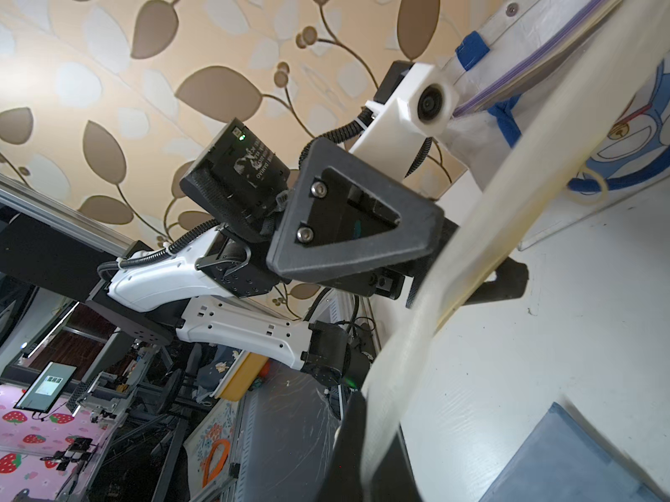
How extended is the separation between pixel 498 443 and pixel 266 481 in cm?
55.3

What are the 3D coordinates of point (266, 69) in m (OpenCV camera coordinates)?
(-0.131, -0.332, 0.559)

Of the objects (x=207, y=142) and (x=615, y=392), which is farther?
(x=207, y=142)

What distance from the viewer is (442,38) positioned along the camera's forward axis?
55.0cm

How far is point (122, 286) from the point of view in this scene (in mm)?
356

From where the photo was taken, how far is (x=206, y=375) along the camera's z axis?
2.897ft

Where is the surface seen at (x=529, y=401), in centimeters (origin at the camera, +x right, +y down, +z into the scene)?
(23.6, 17.0, 32.2)

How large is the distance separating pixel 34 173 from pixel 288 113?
557 mm

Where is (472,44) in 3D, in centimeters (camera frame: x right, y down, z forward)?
(20.2, -28.3, 39.1)

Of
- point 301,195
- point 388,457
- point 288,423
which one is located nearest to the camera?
point 388,457

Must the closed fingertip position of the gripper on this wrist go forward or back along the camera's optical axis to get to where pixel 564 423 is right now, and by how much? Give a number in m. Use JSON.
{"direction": "forward", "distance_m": 0.186}

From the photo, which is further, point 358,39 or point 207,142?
point 207,142

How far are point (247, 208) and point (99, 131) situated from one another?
0.589 meters

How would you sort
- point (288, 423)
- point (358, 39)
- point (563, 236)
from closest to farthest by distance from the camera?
point (563, 236)
point (358, 39)
point (288, 423)

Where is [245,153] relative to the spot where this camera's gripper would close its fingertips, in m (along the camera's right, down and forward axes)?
(-0.080, -0.122, 0.136)

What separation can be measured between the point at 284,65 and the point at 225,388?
794mm

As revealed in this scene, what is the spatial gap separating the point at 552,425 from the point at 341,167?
1.169ft

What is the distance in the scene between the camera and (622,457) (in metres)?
0.241

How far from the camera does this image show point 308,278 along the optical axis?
0.140 metres

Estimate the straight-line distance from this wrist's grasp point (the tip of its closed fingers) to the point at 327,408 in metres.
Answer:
0.577

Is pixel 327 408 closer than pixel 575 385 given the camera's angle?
No

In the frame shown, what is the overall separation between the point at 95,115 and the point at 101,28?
147 millimetres

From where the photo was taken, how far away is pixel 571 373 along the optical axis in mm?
299

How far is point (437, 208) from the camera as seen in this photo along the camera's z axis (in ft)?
0.333

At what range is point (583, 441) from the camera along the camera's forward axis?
264mm

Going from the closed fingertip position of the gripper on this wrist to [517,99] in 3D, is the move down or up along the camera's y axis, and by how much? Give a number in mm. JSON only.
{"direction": "up", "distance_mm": 185}

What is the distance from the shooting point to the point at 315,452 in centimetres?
57.3
